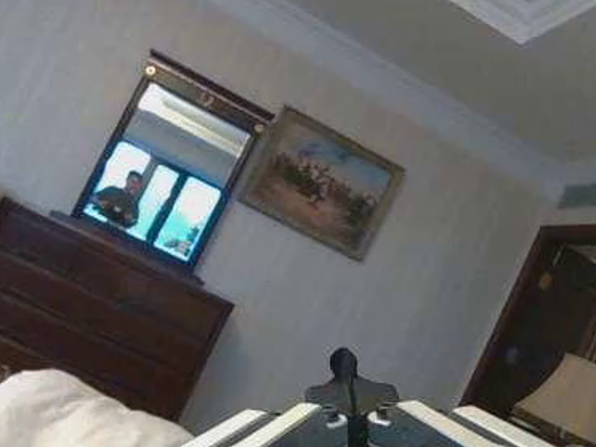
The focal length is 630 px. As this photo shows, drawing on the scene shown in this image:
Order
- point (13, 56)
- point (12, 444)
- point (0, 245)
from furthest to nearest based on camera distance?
point (13, 56) → point (0, 245) → point (12, 444)

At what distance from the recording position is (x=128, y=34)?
340.6 cm

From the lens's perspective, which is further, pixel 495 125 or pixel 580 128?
pixel 495 125

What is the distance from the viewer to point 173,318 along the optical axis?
2.964m

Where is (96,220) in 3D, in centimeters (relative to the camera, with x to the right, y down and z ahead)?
(-104.9, -1.5, 332.7)

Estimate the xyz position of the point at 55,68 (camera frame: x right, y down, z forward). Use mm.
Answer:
(-1256, -803, 3328)

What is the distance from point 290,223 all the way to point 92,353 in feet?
4.178

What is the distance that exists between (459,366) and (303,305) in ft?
3.383

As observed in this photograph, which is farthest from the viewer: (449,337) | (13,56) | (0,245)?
(449,337)

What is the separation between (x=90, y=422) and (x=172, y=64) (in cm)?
244.6

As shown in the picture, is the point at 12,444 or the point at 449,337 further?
the point at 449,337

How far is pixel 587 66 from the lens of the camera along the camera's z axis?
2757 millimetres

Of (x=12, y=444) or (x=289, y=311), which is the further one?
(x=289, y=311)

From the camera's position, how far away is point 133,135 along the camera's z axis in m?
3.372

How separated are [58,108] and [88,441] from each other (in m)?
2.514

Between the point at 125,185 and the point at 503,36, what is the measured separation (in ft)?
6.577

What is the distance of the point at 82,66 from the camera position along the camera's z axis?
3.355 meters

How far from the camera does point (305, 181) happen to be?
3.584 metres

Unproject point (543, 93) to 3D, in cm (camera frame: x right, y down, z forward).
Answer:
(123.2, -64.9, 316.3)

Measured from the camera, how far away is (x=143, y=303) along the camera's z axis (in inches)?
115.69

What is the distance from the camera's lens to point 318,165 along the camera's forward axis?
360.1cm

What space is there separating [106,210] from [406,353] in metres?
1.872

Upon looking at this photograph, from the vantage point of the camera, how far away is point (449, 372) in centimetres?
373.9
